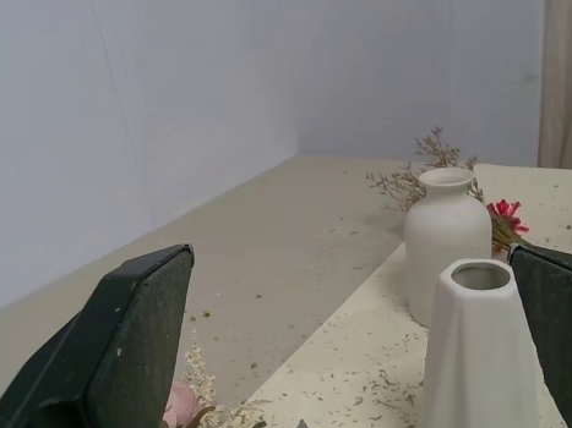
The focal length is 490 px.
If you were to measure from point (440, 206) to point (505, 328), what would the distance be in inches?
7.05

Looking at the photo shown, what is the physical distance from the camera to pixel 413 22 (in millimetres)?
943

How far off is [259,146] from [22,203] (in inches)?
18.07

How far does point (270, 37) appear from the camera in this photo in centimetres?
95.4

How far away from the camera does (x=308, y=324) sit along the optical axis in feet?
1.574

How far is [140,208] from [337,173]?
0.375 meters

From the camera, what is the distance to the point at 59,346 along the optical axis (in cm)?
6.6

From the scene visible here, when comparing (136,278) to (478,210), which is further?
(478,210)

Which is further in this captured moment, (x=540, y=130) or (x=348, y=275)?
(x=540, y=130)

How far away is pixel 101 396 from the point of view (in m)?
0.061

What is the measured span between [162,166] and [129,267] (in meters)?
0.714

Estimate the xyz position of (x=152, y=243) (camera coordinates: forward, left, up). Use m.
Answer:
(0.742, 0.203, -0.047)

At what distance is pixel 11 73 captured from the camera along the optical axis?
588 mm

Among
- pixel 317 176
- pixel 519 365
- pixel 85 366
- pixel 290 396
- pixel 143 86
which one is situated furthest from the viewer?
pixel 317 176

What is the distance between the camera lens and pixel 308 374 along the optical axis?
1.351 feet

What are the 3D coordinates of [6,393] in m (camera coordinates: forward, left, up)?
(0.061, 0.035, -0.023)

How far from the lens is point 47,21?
61.6cm

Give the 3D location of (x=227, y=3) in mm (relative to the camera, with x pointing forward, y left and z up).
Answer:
(857, 103, 372)

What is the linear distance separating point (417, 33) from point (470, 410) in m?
0.855

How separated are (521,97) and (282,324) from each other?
2.390 feet

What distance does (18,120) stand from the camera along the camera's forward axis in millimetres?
599

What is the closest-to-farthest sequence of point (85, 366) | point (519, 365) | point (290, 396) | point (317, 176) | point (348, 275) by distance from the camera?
point (85, 366), point (519, 365), point (290, 396), point (348, 275), point (317, 176)

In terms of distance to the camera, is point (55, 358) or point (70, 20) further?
point (70, 20)
